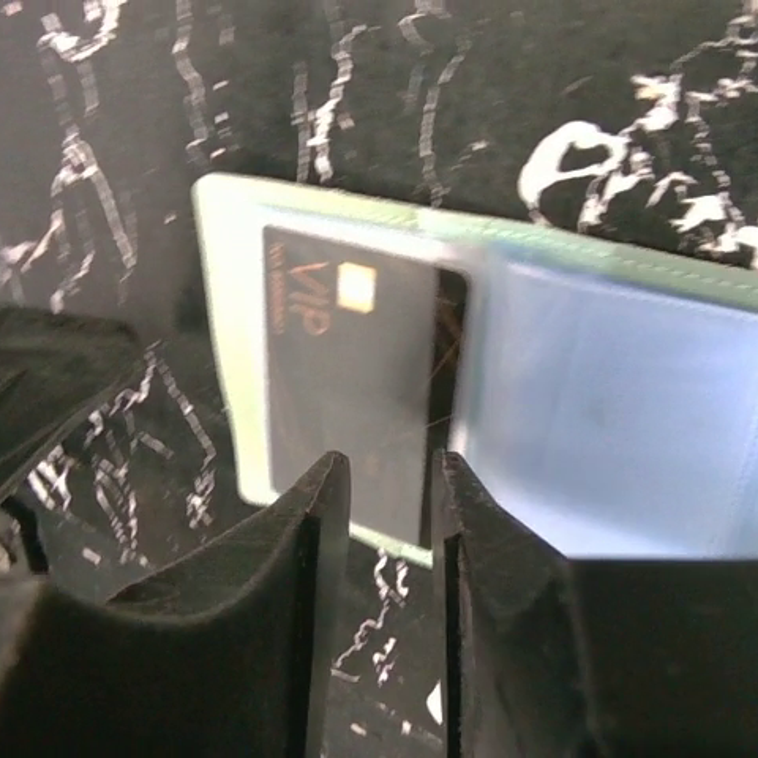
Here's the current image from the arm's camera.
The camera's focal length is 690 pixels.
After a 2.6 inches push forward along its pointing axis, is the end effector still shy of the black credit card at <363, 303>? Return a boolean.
False
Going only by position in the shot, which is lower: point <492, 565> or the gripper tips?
Point <492, 565>
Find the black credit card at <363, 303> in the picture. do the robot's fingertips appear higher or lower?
Lower
